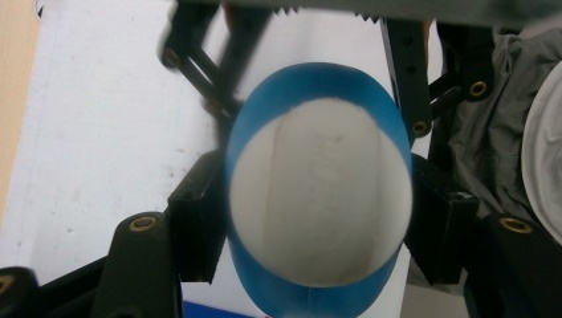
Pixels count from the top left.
Tell me whether the point at (321, 199) is closer to the camera than the point at (16, 135).
yep

Checking: how far is the point at (528, 93) from my camera right now? A rough figure will do.
17 inches

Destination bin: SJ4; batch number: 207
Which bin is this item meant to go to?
Bin SJ4

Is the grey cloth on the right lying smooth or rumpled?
The grey cloth is rumpled.

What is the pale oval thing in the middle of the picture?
It looks like a white bar of soap with raised lettering.

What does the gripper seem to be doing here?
Gripping a blue soap dish

Is the point at (336, 130) or is the point at (542, 58) the farther one from the camera?
the point at (542, 58)

